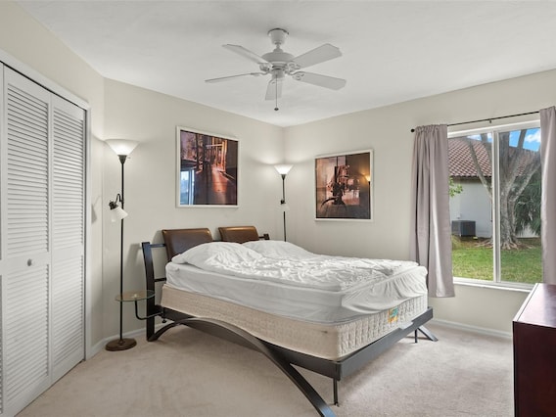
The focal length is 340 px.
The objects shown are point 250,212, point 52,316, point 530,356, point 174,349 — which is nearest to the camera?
point 530,356

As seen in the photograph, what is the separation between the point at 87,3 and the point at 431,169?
3.57 metres

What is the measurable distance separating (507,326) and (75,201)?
445 centimetres

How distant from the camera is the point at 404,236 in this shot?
14.0 ft

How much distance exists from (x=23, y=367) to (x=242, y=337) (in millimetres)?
1508

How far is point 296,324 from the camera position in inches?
96.4

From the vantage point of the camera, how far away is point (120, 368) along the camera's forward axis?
118 inches

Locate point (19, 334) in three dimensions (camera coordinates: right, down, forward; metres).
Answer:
(-1.76, 0.86, 2.38)

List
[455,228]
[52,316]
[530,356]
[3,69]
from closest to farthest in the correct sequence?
1. [530,356]
2. [3,69]
3. [52,316]
4. [455,228]

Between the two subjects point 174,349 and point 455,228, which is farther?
point 455,228

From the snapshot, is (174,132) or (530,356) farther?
(174,132)

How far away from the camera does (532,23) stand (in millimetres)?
2480

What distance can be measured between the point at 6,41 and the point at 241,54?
4.95 feet

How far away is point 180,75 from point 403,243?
3253 mm

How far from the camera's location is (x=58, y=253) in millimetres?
2842

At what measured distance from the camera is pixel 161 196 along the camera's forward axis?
408 centimetres

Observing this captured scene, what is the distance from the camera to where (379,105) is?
14.6 ft

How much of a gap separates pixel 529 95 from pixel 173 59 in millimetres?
3544

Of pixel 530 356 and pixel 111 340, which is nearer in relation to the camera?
pixel 530 356

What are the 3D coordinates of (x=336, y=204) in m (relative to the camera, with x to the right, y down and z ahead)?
(0.86, -0.07, 4.98)

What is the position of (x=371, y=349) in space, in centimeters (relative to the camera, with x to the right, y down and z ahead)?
(69, 104, 248)

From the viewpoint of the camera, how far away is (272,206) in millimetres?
5479

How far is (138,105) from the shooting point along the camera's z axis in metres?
3.88
